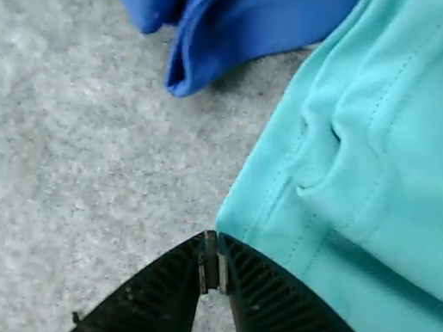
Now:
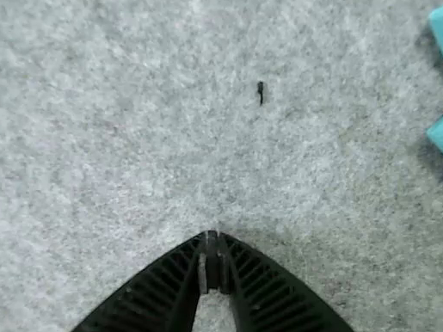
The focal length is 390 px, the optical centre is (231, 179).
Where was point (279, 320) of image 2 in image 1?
on the gripper
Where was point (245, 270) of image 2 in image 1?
on the gripper
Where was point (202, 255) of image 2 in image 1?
on the gripper
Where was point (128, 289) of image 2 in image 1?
on the gripper
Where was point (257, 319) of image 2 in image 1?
on the gripper
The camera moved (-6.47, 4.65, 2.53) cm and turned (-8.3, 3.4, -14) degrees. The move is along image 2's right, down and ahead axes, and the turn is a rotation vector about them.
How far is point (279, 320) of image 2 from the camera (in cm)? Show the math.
Same point in image 1: it moves with the camera, so can't triangulate
Depth ≈ 9.1 cm
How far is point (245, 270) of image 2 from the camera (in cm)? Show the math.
Same point in image 1: it moves with the camera, so can't triangulate
Depth ≈ 11.3 cm
